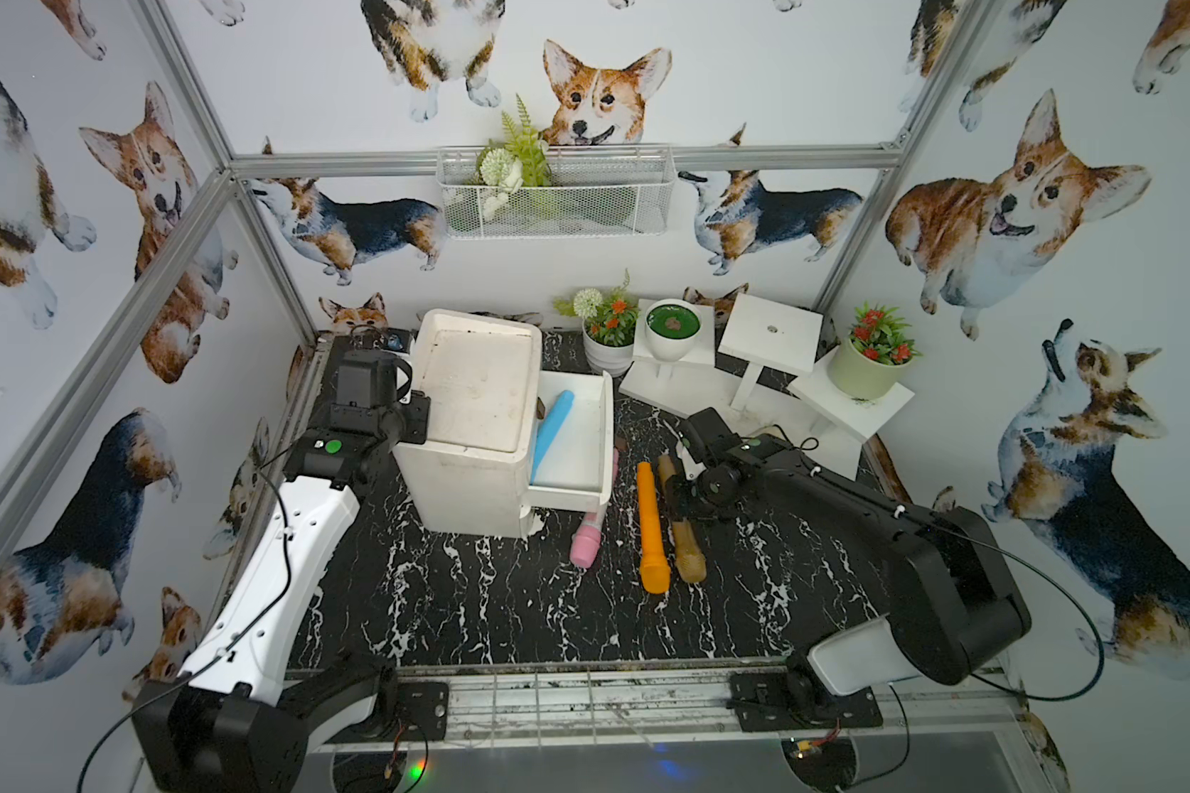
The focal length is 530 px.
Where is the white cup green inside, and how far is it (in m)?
(672, 327), 0.925 m
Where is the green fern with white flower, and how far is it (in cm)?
(502, 174), 83.5 cm
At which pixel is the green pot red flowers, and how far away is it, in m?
(864, 367), 0.845 m
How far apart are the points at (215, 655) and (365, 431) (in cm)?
23.3
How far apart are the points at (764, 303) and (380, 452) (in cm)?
73.9
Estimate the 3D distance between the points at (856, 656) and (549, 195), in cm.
74.3
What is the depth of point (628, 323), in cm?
103.7
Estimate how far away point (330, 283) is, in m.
1.158
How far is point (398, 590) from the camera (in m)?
0.868
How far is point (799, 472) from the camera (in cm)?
58.7
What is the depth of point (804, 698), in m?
0.666
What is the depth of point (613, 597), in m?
0.856
